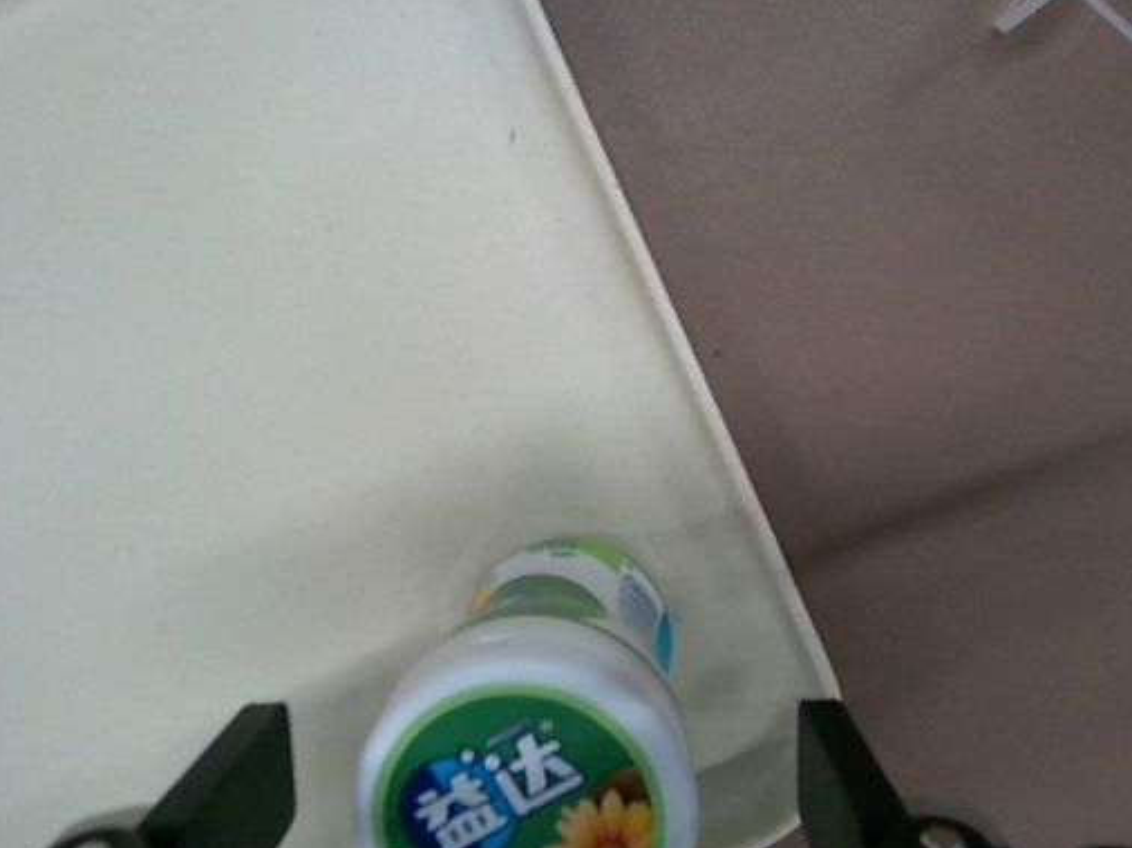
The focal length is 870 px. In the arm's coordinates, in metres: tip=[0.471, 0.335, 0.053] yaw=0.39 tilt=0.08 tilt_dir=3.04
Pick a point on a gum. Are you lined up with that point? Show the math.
Gum: at (526, 797)
Going straight down, the gripper lands at: (553, 709)
Error right in the picture ~ -0.001 m
Error up in the picture ~ -0.006 m
Picture right, in the arm's axes = (cos(yaw), sin(yaw)) = (cos(0.39), sin(0.39)) = (0.925, 0.380)
Picture up, in the arm's axes = (-sin(yaw), cos(yaw)) = (-0.380, 0.925)
Move = error right * picture right + error up * picture up = -0.001 * (0.925, 0.380) + (-0.006) * (-0.380, 0.925) = (0.001, -0.006) m
New position = tip + move = (0.471, 0.335) + (0.001, -0.006) = (0.472, 0.329) m
Length of the move = sqrt(0.001**2 + (-0.006)**2) = 0.006 m
Lined up (within 0.02 m)? 0.006 < 0.02, so yes
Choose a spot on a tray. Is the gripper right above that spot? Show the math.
Tray: at (218, 323)
Going straight down, the gripper lands at: (553, 709)
Error right in the picture ~ -0.090 m
Error up in the picture ~ 0.071 m
Picture right, in the arm's axes = (cos(yaw), sin(yaw)) = (cos(0.39), sin(0.39)) = (0.925, 0.380)
Picture up, in the arm's axes = (-sin(yaw), cos(yaw)) = (-0.380, 0.925)
Move = error right * picture right + error up * picture up = -0.090 * (0.925, 0.380) + 0.071 * (-0.380, 0.925) = (-0.110, 0.031) m
New position = tip + move = (0.471, 0.335) + (-0.110, 0.031) = (0.361, 0.366) m
Length of the move = sqrt((-0.110)**2 + 0.031**2) = 0.114 m
Lined up (within 0.02 m)? 0.114 >= 0.02, so no
